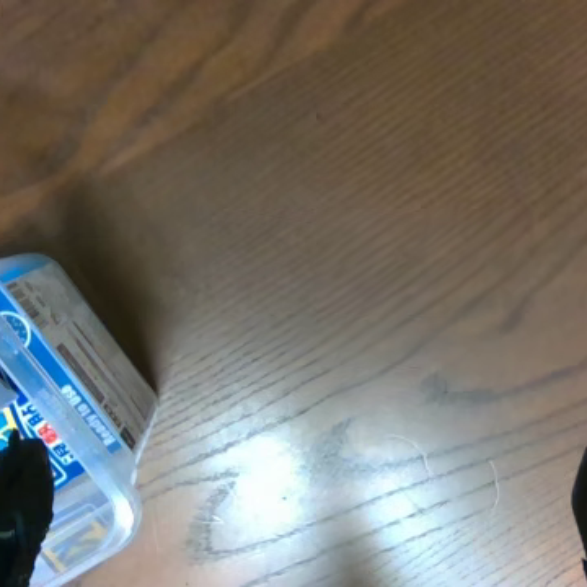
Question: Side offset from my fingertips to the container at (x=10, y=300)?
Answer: left: 116 mm

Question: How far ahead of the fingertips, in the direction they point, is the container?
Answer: around 110 mm

